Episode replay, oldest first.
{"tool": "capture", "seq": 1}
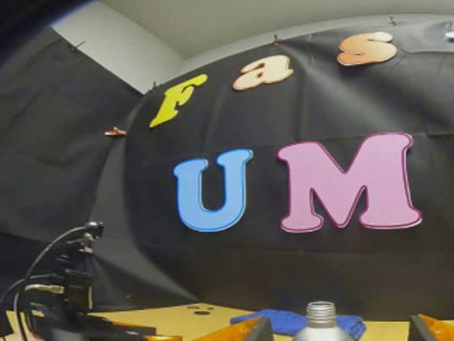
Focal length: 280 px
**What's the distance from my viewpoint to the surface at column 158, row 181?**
1067mm

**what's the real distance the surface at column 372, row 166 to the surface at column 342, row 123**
167mm

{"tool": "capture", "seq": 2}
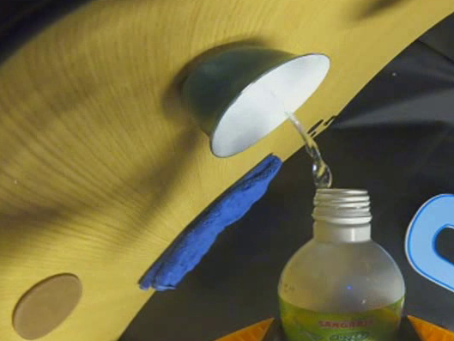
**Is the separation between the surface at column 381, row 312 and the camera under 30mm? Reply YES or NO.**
NO

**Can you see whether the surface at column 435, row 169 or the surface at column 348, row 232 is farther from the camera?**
The surface at column 435, row 169

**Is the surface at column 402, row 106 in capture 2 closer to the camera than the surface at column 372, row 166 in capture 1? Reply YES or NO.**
YES

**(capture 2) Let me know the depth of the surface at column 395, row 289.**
85mm

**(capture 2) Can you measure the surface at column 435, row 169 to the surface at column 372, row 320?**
543mm

